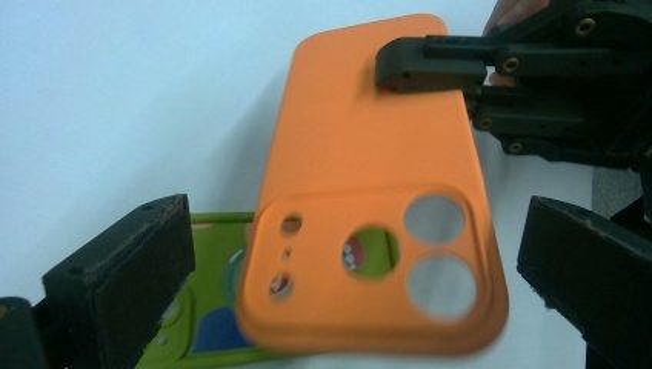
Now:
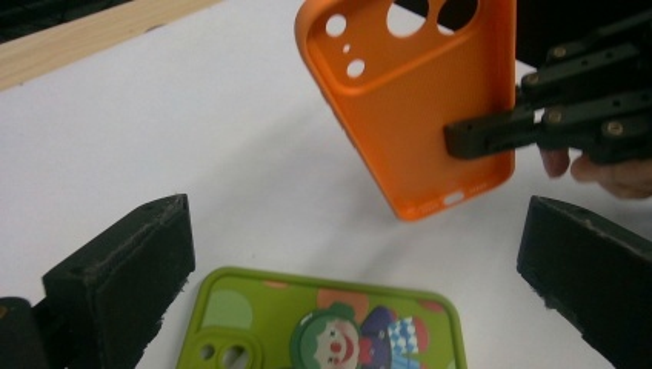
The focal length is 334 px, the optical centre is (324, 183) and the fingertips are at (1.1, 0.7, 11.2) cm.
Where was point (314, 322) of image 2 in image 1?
[244, 257]
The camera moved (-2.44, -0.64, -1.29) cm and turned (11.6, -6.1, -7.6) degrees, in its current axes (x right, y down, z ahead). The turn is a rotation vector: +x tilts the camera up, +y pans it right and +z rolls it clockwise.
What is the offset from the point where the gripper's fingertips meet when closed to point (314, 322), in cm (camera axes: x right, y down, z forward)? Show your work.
In image 1: (244, 257)
Lens distortion: small
Corrected for the turn = (244, 257) rotated by (-11.6, 6.1, 7.6) degrees = (263, 320)
Parallax in x = 263 - 314 = -51 px
Pixels from centre = 263 - 324 = -61 px
Depth = (focal length * move right - pixels from centre * move ahead) / parallax = (334 * (-2.44) - (-61) * (-1.29)) / (-51) = (-814.96 - 78.69) / (-51) = -893.65 / (-51) = 17.5 cm
Right of the camera = (x - centre x) * depth / focal length = (314 - 324) * 17.5 / 334 = -0.5 cm
Down from the camera = (y - centre y) * depth / focal length = (322 - 183) * 17.5 / 334 = 7.3 cm
Offset = (right, down, depth) - fingertips = (-0.5, 7.3, 17.5) - (1.1, 0.7, 11.2) = (-1.6, 6.6, 6.3) cm
Would closing now pinch that exact spot? no
